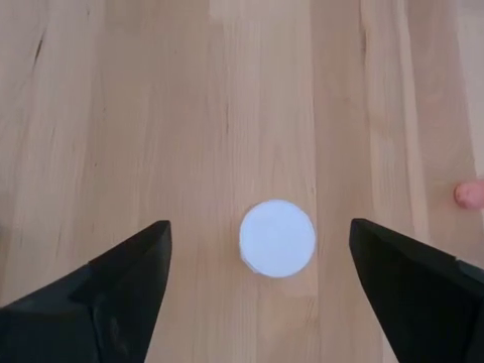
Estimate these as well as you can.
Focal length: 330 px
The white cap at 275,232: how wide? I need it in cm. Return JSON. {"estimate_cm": 4.4}
